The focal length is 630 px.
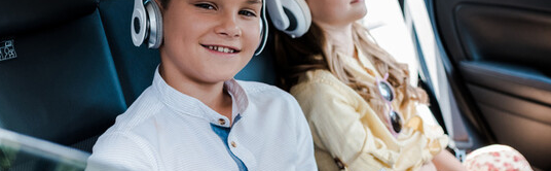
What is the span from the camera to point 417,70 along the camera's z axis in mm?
1349

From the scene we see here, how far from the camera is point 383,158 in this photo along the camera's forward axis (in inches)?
46.1

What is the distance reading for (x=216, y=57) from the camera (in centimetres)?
95

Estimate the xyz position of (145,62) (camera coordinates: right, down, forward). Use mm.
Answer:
(-214, -38, 1049)

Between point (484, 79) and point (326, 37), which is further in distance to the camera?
point (484, 79)

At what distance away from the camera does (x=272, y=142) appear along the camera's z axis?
3.43 feet

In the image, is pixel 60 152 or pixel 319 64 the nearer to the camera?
pixel 60 152

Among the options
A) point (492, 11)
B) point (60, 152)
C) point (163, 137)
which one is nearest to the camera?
point (60, 152)

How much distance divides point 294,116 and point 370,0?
292mm

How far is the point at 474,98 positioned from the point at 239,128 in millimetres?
694

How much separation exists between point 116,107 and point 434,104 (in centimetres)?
69

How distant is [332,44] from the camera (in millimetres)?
1204

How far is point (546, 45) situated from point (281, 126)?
629mm

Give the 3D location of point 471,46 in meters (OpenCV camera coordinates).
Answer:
(0.47, -0.09, 1.48)

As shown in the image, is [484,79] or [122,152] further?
[484,79]

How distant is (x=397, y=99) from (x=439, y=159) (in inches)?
7.1

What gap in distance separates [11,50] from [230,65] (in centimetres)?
33

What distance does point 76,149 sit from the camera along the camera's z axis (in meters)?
0.81

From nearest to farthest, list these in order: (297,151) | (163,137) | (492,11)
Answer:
(163,137)
(297,151)
(492,11)

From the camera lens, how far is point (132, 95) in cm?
107

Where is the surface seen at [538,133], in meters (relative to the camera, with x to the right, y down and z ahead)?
(0.53, 0.10, 1.25)

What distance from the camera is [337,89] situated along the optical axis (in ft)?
3.79

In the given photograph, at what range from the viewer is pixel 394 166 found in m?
1.19
